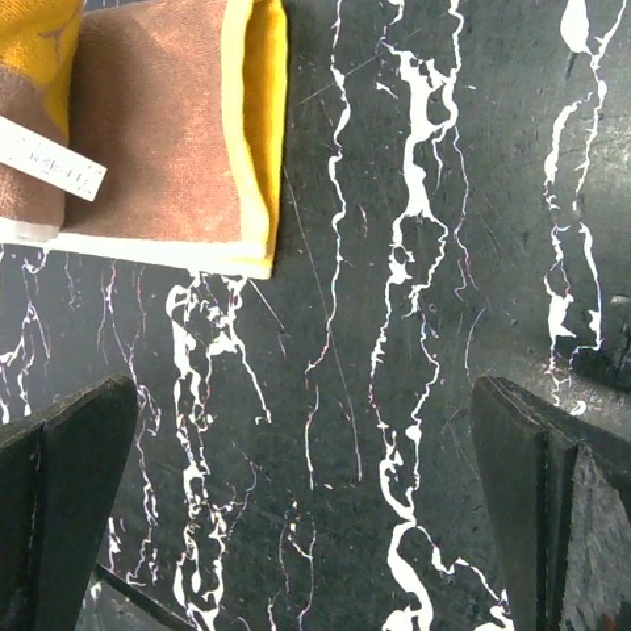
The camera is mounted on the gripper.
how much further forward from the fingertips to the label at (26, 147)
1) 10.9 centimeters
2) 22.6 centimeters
1
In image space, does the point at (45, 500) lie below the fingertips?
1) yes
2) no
1
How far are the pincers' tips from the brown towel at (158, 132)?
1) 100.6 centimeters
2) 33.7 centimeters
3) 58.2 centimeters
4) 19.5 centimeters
4
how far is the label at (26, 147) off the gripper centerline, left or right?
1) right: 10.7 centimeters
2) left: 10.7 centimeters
2
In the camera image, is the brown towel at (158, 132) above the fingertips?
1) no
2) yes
2
